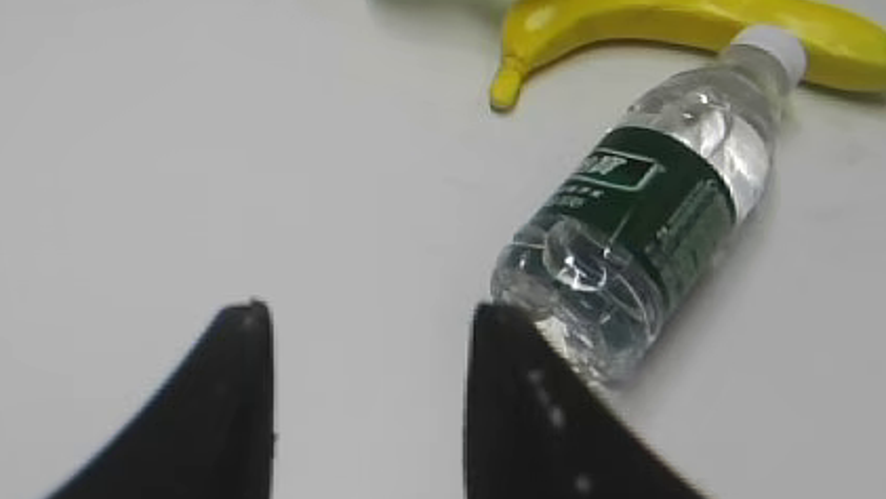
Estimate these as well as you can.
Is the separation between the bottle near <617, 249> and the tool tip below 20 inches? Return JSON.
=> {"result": true}
